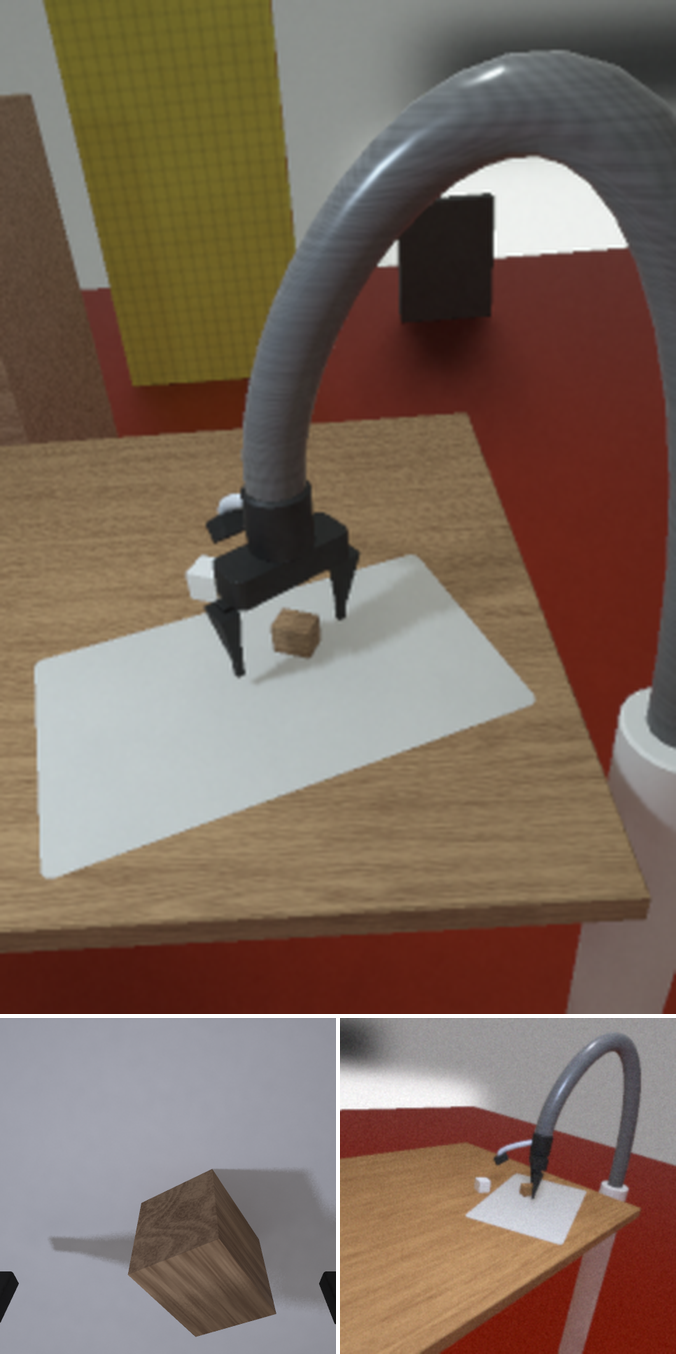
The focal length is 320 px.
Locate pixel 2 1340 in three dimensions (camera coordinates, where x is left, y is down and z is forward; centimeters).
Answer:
(9.2, 8.5, 18.1)

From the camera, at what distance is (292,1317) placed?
0.154m

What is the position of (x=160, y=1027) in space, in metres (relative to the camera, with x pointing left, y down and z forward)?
(0.002, -0.040, 0.081)

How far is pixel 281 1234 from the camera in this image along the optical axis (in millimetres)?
121

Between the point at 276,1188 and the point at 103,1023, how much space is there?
0.073 metres

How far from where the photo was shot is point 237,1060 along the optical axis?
3.33 inches

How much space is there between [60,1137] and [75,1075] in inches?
0.83

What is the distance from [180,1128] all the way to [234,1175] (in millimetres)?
25

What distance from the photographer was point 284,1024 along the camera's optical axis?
0.079 m

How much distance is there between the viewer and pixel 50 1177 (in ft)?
0.364

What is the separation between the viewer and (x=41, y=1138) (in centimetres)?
10.2

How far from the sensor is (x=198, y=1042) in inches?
3.24

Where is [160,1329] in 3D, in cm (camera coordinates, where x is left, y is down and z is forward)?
(0.4, 7.4, 16.6)

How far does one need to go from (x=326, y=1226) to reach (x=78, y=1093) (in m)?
0.097

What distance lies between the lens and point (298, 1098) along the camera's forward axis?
0.090m

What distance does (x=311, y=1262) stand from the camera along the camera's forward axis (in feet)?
0.426

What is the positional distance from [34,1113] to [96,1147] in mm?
20
